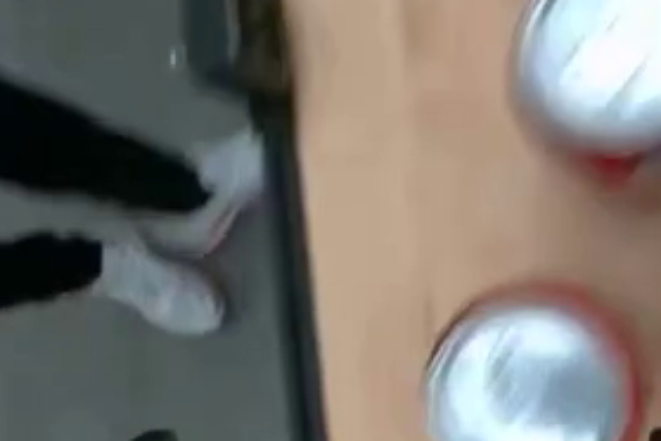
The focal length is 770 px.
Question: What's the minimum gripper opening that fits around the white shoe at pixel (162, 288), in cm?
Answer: 9.7

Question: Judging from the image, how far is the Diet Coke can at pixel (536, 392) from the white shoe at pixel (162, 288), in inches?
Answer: 43.7

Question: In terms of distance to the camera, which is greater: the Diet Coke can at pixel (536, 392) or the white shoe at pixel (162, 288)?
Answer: white shoe

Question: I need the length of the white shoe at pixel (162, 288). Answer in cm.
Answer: 20.9

